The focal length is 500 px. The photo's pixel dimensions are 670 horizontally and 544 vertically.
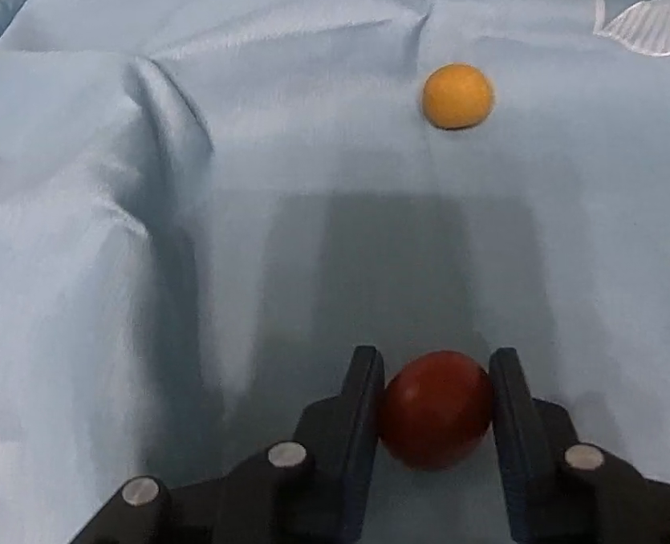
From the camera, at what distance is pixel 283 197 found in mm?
163

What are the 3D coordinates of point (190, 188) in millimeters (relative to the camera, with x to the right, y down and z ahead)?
(-50, -27, 163)

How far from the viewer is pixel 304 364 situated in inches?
5.40

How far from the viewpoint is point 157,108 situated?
154 millimetres

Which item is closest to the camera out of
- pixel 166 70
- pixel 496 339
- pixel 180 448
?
pixel 180 448

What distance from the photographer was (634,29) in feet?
0.571

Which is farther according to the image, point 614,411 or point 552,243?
point 552,243

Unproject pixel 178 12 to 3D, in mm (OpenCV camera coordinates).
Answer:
(-76, -112, 192)

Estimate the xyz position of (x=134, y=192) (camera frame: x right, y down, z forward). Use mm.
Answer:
(-58, -21, 132)

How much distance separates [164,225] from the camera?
143mm

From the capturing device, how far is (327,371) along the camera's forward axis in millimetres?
136

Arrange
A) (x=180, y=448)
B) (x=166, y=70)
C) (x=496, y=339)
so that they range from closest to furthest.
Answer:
(x=180, y=448) → (x=496, y=339) → (x=166, y=70)

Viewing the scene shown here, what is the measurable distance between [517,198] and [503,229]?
0.57 inches

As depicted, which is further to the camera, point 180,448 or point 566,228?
point 566,228

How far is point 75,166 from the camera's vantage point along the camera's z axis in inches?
5.24

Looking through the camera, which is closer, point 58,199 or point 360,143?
point 58,199

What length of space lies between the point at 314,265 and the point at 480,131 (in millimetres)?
82

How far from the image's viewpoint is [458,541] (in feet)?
0.366

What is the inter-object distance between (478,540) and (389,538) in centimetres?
2.3

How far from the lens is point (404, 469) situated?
0.122m

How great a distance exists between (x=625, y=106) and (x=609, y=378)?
0.123 m

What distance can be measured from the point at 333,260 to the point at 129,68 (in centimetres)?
9.7

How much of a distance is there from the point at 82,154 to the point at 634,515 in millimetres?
161
